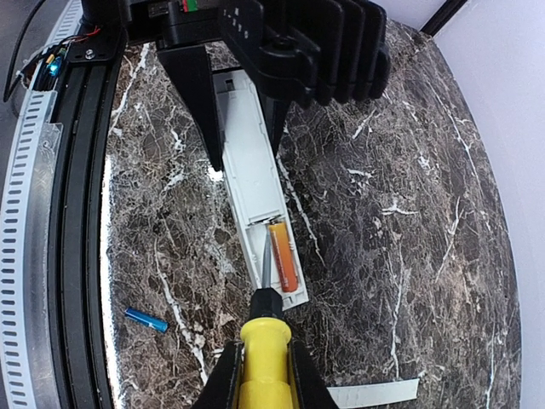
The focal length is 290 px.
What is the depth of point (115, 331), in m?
0.241
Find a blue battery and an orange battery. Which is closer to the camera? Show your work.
Blue battery: at (140, 317), depth ≈ 24.6 cm
Orange battery: at (278, 229), depth ≈ 16.8 cm
Comparison: 16.8 < 24.6
Closer to the camera: orange battery
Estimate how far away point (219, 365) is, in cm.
7.5
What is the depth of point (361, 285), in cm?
32.7
